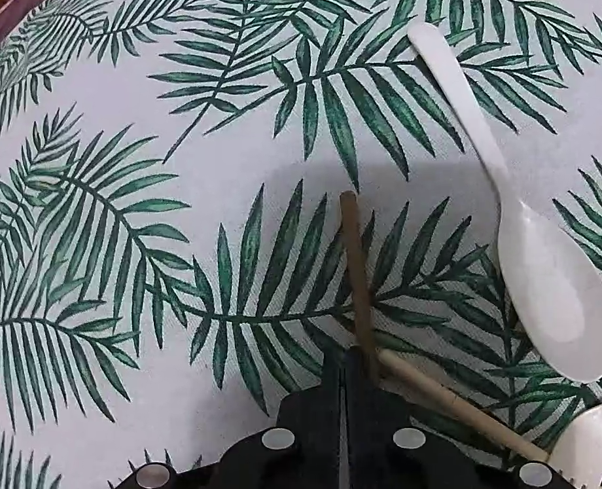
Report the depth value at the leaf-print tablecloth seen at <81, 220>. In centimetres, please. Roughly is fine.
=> 18 centimeters.
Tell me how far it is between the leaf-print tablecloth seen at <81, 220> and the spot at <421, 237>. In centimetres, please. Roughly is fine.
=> 16 centimeters.
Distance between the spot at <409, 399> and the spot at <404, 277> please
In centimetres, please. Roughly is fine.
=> 4 centimeters.
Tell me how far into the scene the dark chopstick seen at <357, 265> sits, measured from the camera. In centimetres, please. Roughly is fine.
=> 14 centimeters.
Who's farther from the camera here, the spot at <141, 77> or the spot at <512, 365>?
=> The spot at <141, 77>.
